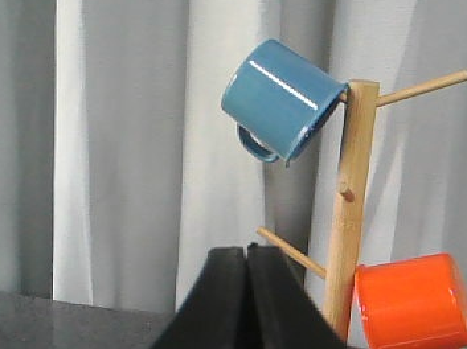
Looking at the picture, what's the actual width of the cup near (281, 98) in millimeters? 70mm
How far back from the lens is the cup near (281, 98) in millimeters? 442mm
